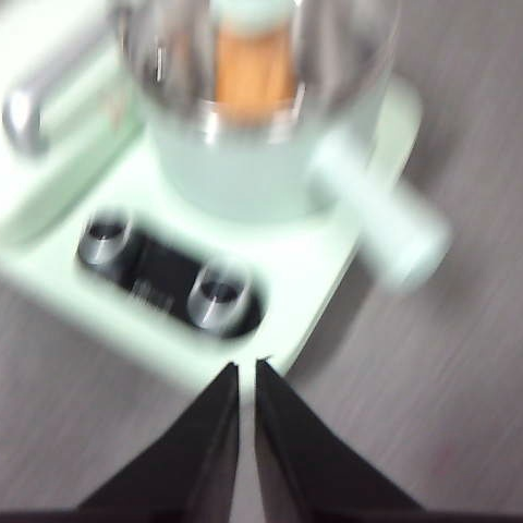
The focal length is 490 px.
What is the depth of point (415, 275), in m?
0.243
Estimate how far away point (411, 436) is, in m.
0.305
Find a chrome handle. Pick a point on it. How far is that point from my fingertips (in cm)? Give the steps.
Where the fingertips would meet: pixel (249, 377), depth ~ 12.3 cm
Chrome handle: pixel (24, 102), depth ~ 30.4 cm
Ahead = object depth - fingertip depth = 30.4 - 12.3 = 18.1 cm
Right of the fingertips ~ -13.7 cm
Down from the fingertips ~ -12.6 cm
Distance = sqrt(ahead**2 + right**2 + down**2) = sqrt(18.1**2 + (-13.7)**2 + (-12.6)**2) = 26.0 cm
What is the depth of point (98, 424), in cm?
32.1
